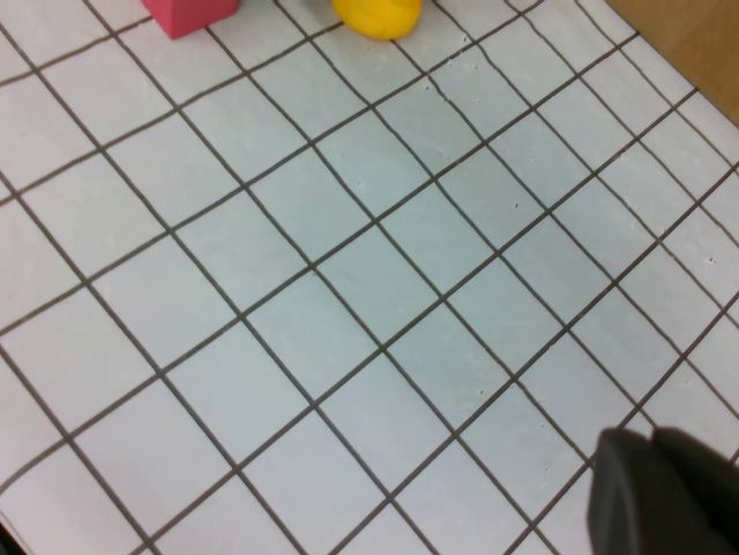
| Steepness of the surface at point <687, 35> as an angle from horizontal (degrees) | 88 |
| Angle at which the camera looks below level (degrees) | 63 |
